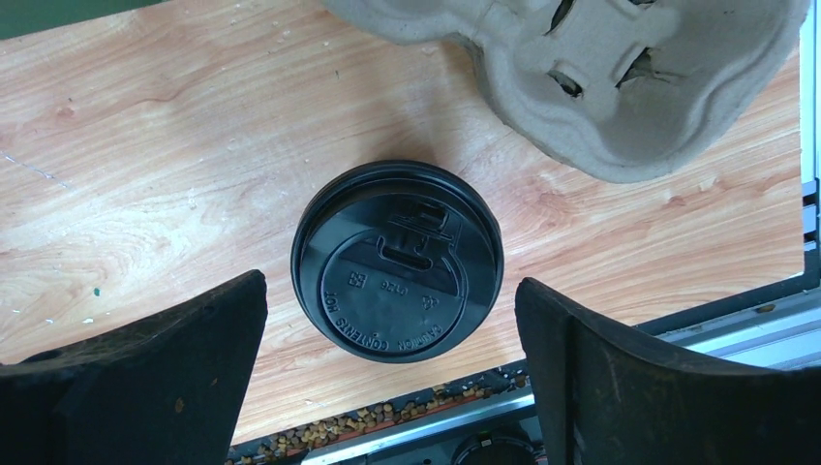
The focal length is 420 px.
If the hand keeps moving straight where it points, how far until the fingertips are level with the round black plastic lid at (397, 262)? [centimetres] 1.4 cm
